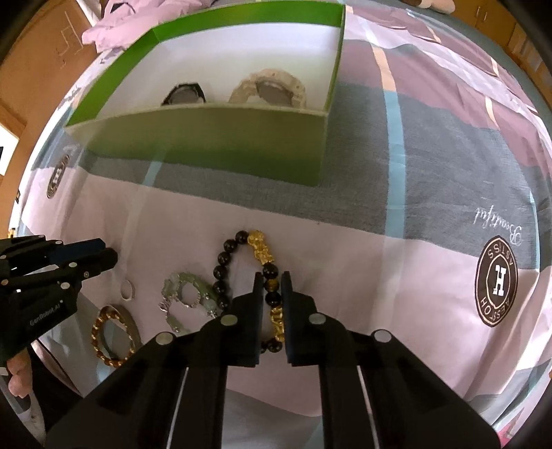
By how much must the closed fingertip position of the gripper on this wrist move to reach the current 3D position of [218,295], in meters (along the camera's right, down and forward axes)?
(-0.037, 0.010, 0.003)

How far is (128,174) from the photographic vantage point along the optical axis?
0.175 m

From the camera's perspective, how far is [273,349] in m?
0.117

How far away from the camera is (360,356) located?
0.209 ft

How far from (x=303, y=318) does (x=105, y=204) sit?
0.214 meters

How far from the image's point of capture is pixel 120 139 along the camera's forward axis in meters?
0.137

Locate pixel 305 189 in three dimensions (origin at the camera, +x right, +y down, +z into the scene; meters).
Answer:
(0.023, -0.025, 0.145)

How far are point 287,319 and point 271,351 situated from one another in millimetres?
55

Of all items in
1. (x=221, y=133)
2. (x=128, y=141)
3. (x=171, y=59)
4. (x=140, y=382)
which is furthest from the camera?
(x=171, y=59)

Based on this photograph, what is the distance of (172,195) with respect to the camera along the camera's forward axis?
0.522 ft

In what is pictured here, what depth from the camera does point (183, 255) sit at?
14.4cm

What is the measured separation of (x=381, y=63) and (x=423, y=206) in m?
0.187

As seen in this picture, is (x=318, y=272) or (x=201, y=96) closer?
(x=318, y=272)

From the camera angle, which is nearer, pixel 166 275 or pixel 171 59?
pixel 166 275

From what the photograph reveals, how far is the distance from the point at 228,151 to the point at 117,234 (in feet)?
0.430

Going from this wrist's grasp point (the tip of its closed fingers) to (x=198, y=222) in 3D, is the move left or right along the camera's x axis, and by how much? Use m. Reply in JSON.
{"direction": "left", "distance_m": 0.055}

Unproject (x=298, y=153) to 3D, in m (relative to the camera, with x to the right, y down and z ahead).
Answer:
(0.014, -0.039, 0.110)

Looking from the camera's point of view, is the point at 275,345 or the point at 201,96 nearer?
the point at 275,345

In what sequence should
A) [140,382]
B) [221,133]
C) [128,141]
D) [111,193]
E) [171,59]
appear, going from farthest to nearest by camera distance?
[171,59], [111,193], [128,141], [221,133], [140,382]

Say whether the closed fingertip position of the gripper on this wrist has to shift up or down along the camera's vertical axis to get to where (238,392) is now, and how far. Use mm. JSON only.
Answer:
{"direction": "down", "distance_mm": 79}

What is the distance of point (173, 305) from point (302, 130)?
0.461 ft

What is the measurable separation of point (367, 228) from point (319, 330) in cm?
8.3

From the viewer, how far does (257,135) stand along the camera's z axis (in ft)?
0.339

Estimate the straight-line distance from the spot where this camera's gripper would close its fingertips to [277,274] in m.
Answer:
0.007

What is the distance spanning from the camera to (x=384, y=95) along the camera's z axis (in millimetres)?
161

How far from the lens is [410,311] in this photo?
11.2 cm

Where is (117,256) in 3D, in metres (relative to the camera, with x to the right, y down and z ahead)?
(-0.137, 0.027, 0.149)
